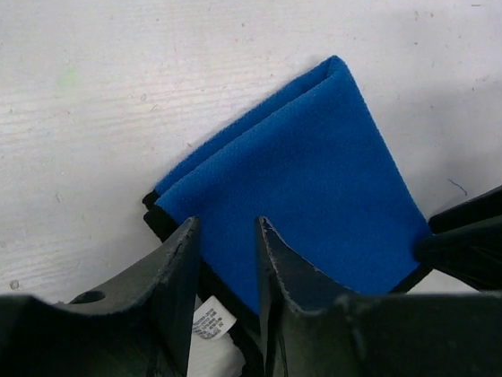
### is the white care label on the left or right of the robot's hand in this shot?
left

### Taking the blue towel at pixel <305, 162> as the fixed target, in which direction, right or left, must the white care label travel within the frame?
right

### do the fingertips undershoot the blue towel at pixel <305, 162> when the gripper goes 4 cm forward? (Y/N)
Y

### relative to the blue towel at pixel <305, 162>, is the white care label down or up in the photo
down

